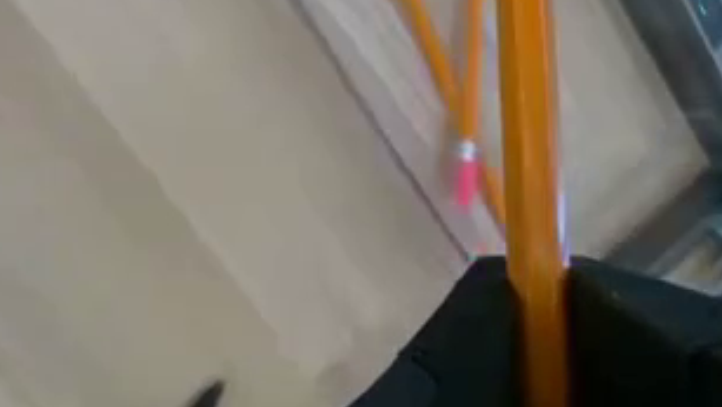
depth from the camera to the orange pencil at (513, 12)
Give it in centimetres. I'd estimate 9.5 centimetres.
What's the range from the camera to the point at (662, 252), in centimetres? That's 39.1 centimetres.
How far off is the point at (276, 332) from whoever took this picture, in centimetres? I'd estimate 35.4 centimetres.
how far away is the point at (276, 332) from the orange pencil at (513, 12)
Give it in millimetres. Roughly 278 millimetres.
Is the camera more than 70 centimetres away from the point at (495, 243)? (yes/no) no
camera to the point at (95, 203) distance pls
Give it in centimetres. 33.0 centimetres, roughly.
